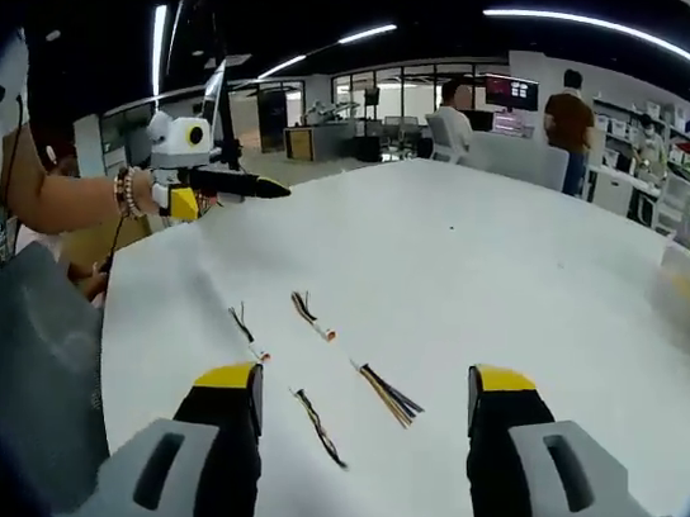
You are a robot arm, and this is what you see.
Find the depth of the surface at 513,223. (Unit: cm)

47.2 centimetres

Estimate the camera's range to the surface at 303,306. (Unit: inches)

12.0 inches

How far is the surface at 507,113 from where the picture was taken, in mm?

2380 millimetres

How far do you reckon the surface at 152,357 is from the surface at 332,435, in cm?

21.6 centimetres

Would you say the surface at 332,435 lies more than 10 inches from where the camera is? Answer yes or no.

no

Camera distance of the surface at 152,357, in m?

0.230 metres

